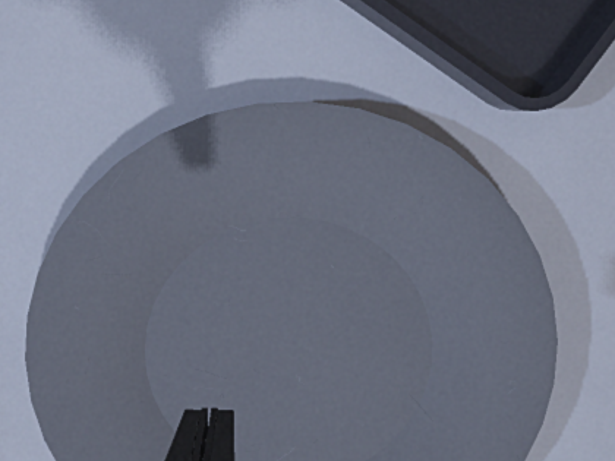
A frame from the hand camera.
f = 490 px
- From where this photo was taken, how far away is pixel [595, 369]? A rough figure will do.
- 24 cm
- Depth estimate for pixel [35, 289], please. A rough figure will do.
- 19 cm
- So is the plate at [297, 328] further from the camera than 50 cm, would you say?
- no
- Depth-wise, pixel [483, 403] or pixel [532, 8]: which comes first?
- pixel [532, 8]
